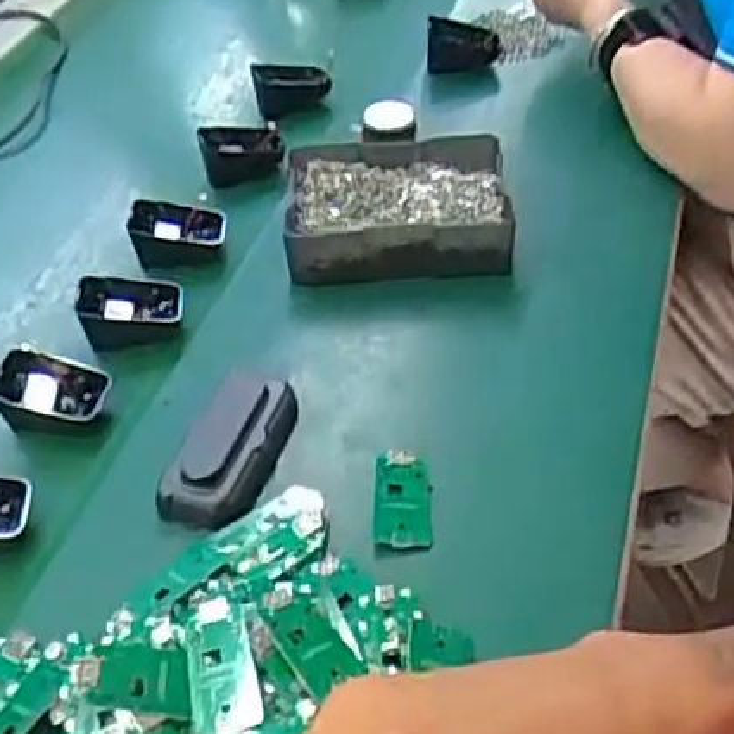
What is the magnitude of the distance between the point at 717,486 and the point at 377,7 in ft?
2.116

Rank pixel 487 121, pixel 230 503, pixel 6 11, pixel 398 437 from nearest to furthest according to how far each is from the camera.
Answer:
pixel 230 503 → pixel 398 437 → pixel 487 121 → pixel 6 11

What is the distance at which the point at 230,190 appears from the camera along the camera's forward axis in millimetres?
801

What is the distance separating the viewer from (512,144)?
0.797 metres

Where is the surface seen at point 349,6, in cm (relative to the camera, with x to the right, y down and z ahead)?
(-1.9, -40.0, 108.8)

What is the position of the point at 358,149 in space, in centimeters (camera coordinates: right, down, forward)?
(-0.7, -16.6, 75.2)

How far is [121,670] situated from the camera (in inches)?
18.23

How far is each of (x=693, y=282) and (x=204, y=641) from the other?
1.858 ft

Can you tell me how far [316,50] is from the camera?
44.47 inches

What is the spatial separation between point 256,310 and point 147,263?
3.84 inches

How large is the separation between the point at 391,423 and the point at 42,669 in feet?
0.815

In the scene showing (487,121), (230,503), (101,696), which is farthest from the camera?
(487,121)

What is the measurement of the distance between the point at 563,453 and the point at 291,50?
26.94 inches

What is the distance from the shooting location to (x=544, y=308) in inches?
26.94

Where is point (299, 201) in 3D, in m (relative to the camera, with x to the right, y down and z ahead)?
(-0.049, -0.121, 0.718)

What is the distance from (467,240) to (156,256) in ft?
0.763

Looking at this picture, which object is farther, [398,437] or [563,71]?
[563,71]

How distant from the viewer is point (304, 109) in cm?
90.1

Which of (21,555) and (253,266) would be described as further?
(253,266)

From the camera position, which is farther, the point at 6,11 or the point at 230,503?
the point at 6,11

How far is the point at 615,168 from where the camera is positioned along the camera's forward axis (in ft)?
2.457

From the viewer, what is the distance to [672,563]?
1.170m

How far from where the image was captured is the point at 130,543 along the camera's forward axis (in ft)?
1.879
